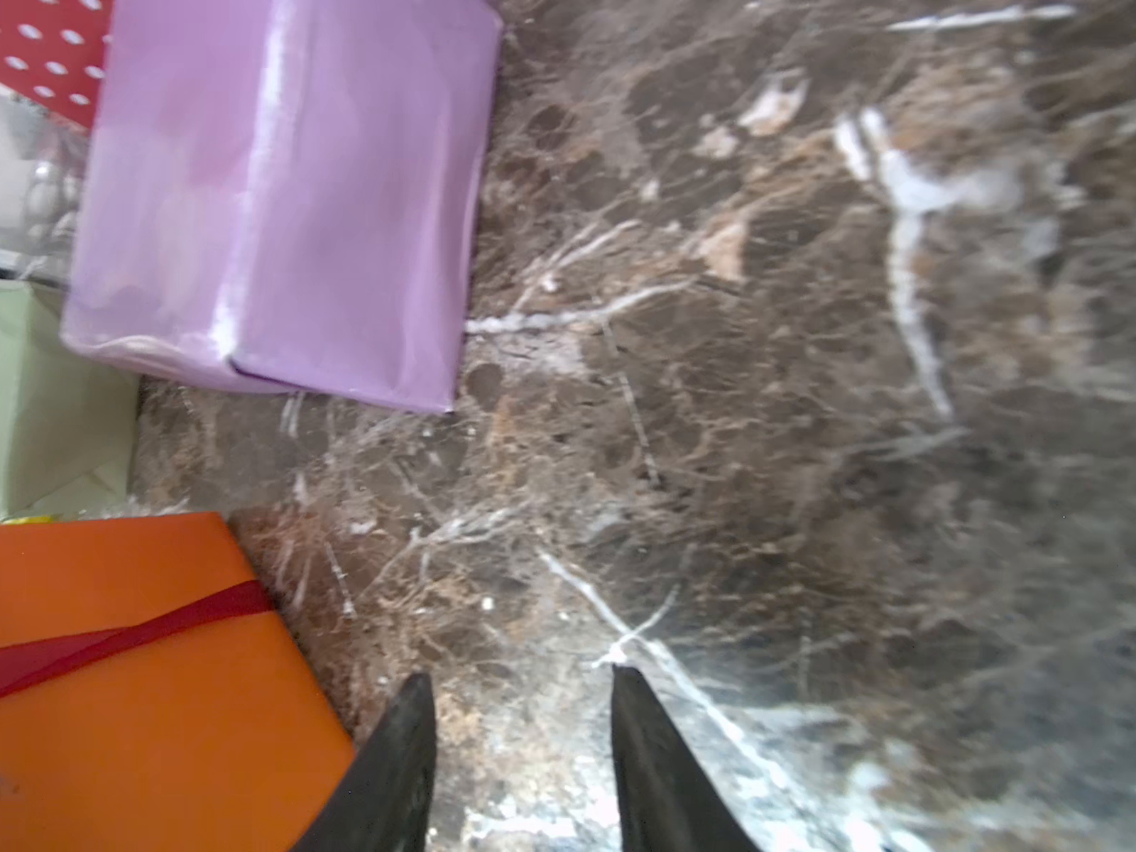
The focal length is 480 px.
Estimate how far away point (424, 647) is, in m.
0.176
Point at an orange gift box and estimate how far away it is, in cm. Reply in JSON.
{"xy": [91, 646], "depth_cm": 16.8}
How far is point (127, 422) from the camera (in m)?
0.326
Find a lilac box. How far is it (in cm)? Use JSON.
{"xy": [276, 235], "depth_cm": 11.6}
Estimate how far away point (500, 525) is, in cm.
16.2
